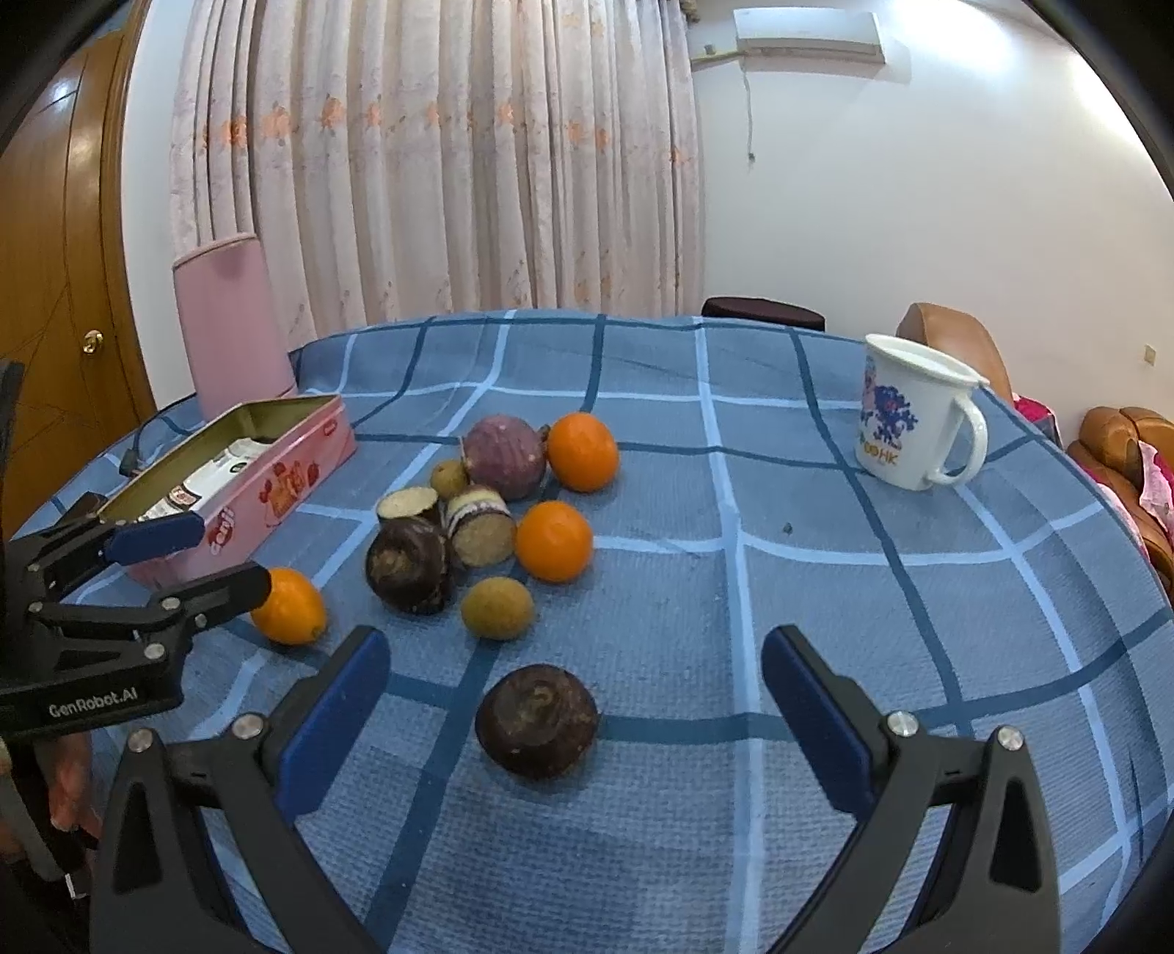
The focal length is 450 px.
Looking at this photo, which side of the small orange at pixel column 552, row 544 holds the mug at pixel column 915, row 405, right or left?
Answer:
Right.
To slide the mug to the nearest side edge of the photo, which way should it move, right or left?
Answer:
Right.
